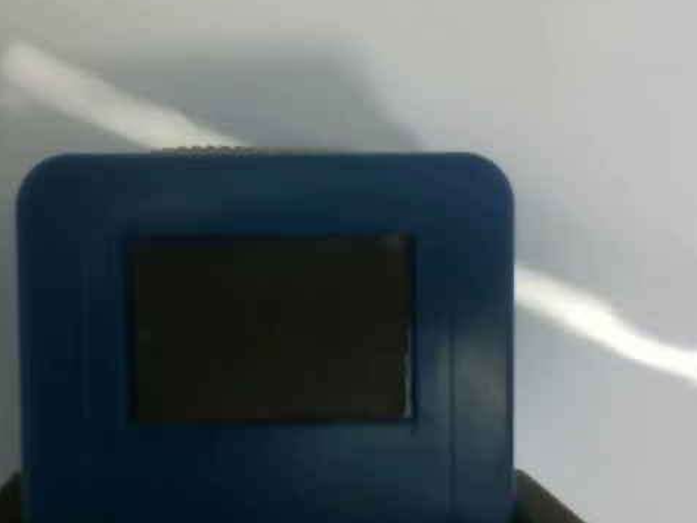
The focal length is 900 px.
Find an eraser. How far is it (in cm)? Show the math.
Pixel: (265, 424)
Edge pixels: (21, 420), (511, 420)
Size in the image = 511 - 21 = 490 px
True size ~ 5.2 cm
Distance = focal length * true size / size in the image = 900 * 5.2 / 490 = 9.6 cm
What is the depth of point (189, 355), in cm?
9.2
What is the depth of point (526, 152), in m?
0.153
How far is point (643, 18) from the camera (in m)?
0.154
